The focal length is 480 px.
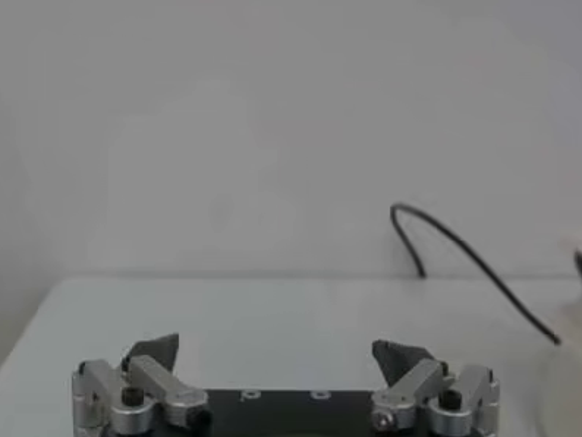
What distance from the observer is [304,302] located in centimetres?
55.5

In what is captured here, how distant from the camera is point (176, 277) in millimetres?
581

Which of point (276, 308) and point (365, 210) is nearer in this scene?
point (276, 308)

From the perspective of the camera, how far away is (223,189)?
55.0 cm

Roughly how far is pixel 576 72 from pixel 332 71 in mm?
272

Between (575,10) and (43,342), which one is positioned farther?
(575,10)

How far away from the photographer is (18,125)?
49.1 cm

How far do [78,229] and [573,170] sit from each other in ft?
1.941

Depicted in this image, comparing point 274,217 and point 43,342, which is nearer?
point 43,342

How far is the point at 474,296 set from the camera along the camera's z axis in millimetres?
603

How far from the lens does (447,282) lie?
0.629 metres

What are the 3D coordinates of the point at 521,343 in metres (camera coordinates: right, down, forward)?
(0.238, 0.131, 0.517)

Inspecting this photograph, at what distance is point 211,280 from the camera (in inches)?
22.96

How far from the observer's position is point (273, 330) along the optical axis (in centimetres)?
50.0

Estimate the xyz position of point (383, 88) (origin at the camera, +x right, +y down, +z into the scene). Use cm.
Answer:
(9.9, -14.0, 53.6)

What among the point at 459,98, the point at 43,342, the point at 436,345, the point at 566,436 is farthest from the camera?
the point at 459,98

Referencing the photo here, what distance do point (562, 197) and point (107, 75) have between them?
550 millimetres

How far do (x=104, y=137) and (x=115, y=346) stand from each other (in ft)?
0.729

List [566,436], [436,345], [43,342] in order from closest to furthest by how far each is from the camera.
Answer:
1. [566,436]
2. [43,342]
3. [436,345]

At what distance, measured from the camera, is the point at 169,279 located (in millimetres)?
579

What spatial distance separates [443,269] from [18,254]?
0.524m

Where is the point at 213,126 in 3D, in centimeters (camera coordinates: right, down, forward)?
(-8.6, -9.9, 52.4)

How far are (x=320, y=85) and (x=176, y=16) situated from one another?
164 millimetres
